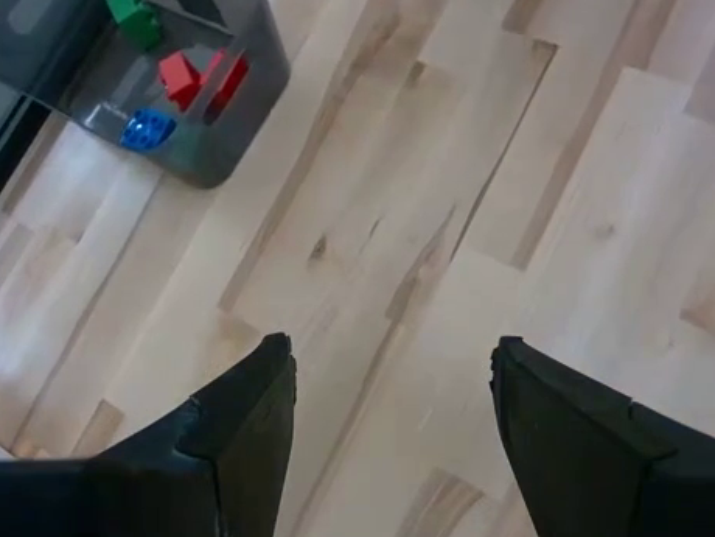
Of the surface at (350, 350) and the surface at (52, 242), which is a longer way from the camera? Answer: The surface at (52, 242)
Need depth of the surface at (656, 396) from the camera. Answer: 11.2 inches
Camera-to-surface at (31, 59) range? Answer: 15.0 inches
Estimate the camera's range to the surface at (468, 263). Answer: 12.7 inches
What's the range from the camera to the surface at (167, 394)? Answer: 13.6 inches
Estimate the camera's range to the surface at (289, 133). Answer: 14.6 inches
